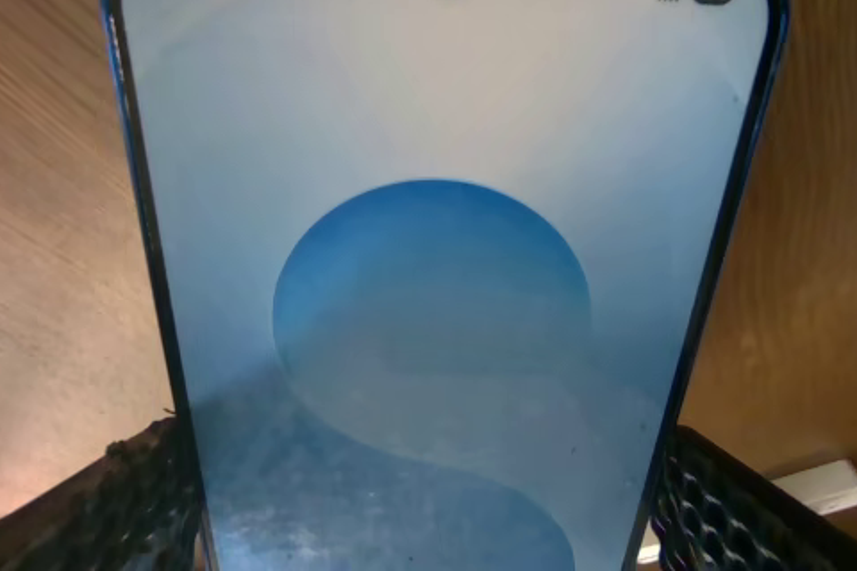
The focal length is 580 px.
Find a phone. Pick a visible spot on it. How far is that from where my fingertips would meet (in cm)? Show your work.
Where the fingertips would meet: at (433, 456), depth: about 9.5 cm
Phone: at (443, 109), depth: about 6.9 cm
Ahead = object depth - fingertip depth = 6.9 - 9.5 = -2.6 cm
Right of the fingertips: about 0.2 cm
Down from the fingertips: about -5.0 cm
Straight-line distance = sqrt(ahead^2 + right^2 + down^2) = sqrt((-2.6)^2 + 0.2^2 + (-5.0)^2) = 5.6 cm
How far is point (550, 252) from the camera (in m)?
0.08
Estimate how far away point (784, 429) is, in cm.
43.0
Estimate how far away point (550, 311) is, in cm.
8.0
